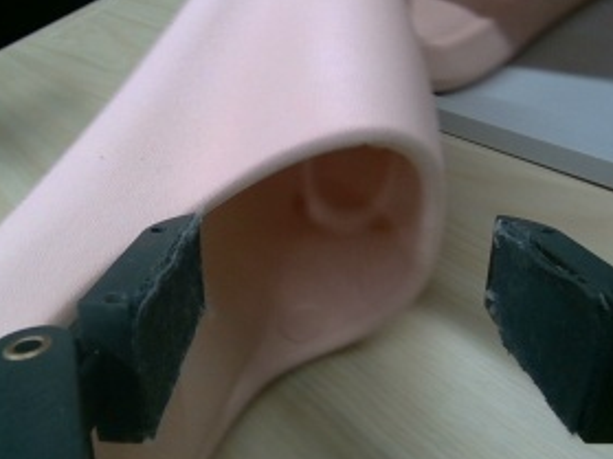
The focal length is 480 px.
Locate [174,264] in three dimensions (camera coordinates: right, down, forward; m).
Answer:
(-0.023, 0.006, 0.083)

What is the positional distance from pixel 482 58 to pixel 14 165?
0.284 meters

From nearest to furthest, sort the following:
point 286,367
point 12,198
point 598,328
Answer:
1. point 598,328
2. point 286,367
3. point 12,198

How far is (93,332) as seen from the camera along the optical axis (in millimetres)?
66

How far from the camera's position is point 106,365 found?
0.219 feet

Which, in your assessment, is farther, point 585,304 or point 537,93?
point 537,93

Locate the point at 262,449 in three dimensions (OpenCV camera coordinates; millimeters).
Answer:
(-14, 68, 150)

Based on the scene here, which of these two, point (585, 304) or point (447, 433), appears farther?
point (447, 433)

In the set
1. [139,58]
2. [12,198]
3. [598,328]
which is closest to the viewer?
[598,328]

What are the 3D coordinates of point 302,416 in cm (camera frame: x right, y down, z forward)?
(-0.1, 6.0, 15.4)

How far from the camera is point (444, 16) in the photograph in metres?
0.228

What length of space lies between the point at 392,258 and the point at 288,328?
0.144 ft

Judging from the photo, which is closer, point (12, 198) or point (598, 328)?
point (598, 328)

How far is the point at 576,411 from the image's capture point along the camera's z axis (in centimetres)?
7.1

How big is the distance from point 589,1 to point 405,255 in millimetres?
217

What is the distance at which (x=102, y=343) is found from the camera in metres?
0.066

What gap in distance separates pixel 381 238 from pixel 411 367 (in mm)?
46

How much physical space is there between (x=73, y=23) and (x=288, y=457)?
488 millimetres

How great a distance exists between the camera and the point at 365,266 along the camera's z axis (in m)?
0.173

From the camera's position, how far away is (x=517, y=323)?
8.9cm

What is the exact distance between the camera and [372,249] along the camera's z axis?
175 millimetres

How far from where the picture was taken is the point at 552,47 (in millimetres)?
245

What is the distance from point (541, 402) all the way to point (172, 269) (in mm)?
118
